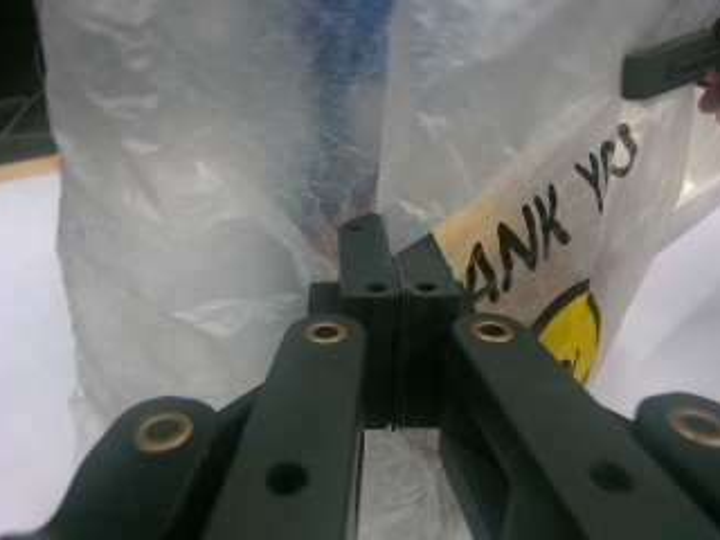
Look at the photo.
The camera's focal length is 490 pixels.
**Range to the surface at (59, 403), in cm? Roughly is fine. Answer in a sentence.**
The surface at (59, 403) lies at roughly 24 cm from the camera.

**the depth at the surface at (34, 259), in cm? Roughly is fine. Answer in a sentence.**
From the viewpoint of this photo, the surface at (34, 259) is 31 cm away.

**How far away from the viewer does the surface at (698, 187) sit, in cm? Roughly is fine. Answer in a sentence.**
The surface at (698, 187) lies at roughly 52 cm from the camera.

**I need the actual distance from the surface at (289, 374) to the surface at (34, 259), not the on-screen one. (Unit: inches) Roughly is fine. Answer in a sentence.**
The distance of the surface at (289, 374) from the surface at (34, 259) is about 12 in.

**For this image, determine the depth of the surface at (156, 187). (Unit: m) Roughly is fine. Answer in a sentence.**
Relative to the camera, the surface at (156, 187) sits at a depth of 0.15 m.

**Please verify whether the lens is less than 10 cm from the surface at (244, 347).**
No.

